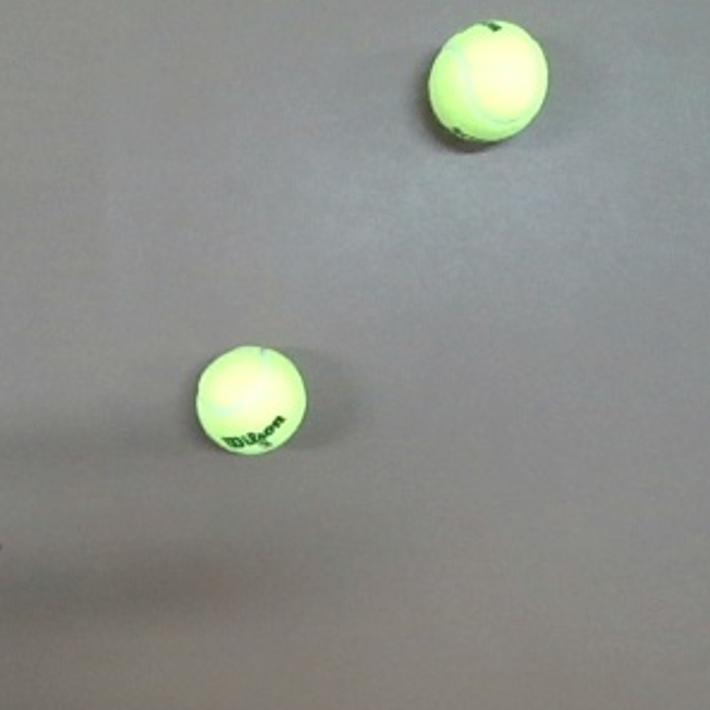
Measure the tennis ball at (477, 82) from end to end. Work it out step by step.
Physical size: about 6.7 cm
Edge pixels: (429, 82), (546, 82)
Size in the image = 546 - 429 = 117 px
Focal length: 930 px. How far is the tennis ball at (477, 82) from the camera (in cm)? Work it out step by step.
Depth = focal length * physical size / size in the image = 930 * 6.7 / 117 = 53.3 cm
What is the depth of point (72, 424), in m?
0.629
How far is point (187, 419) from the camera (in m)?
0.625
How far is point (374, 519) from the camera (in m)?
0.634
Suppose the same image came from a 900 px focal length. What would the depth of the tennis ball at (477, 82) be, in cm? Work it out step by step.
Depth = focal length * physical size / size in the image = 900 * 6.7 / 117 = 51.5 cm
